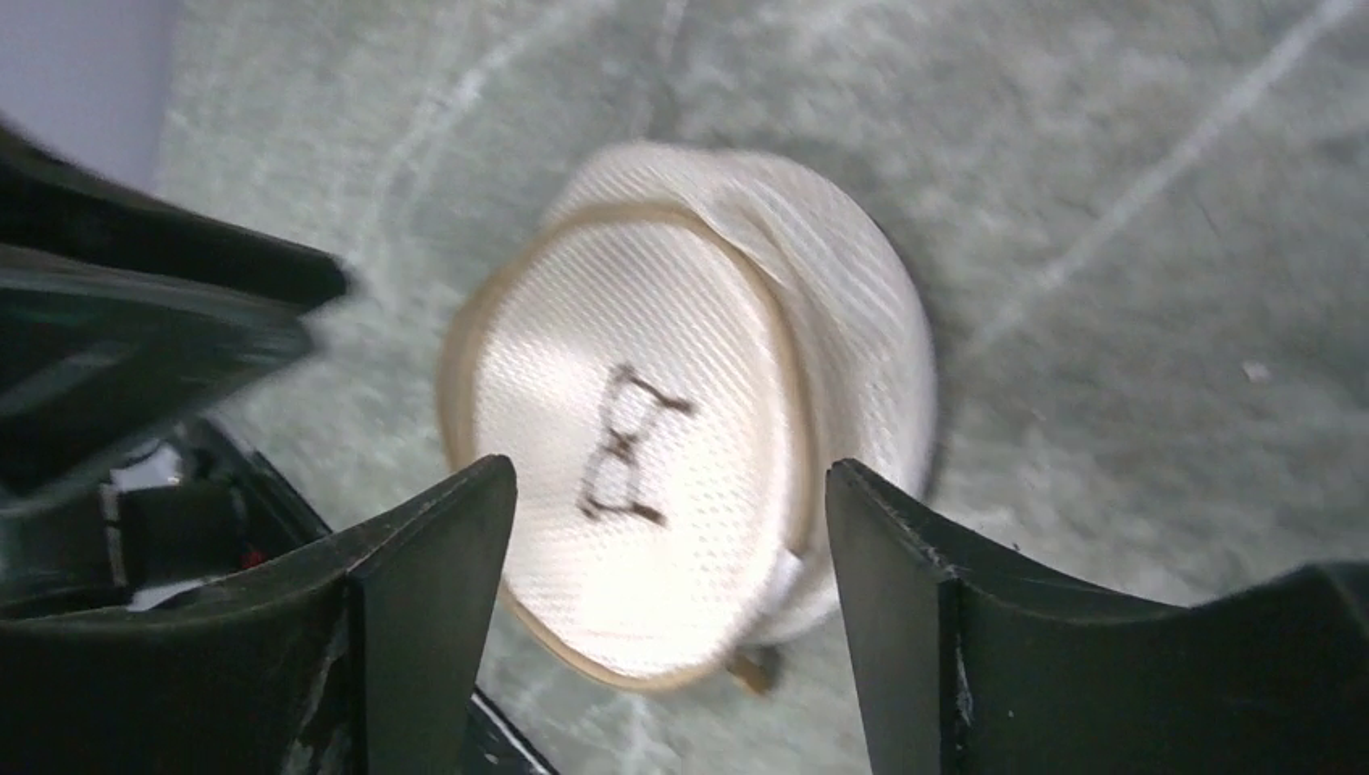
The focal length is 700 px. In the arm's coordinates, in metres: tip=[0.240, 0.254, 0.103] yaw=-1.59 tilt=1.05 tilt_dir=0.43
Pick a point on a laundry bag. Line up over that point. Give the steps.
Laundry bag: at (686, 356)
Spot straight below the gripper: (812, 454)
Offset right in the picture ≈ -0.046 m
Offset up in the picture ≈ 0.029 m
Picture right, in the arm's axes = (cos(yaw), sin(yaw)) = (cos(-1.59), sin(-1.59)) = (-0.019, -1.000)
Picture up, in the arm's axes = (-sin(yaw), cos(yaw)) = (1.000, -0.019)
Move = offset right × picture right + offset up × picture up = -0.046 × (-0.019, -1.000) + 0.029 × (1.000, -0.019) = (0.030, 0.045) m
Target = tip + move = (0.240, 0.254) + (0.030, 0.045) = (0.270, 0.299) m
Length of the move = √(0.030² + 0.045²) = 0.054 m
Already lined up (within 0.02 m)? 0.054 ≥ 0.02, so no
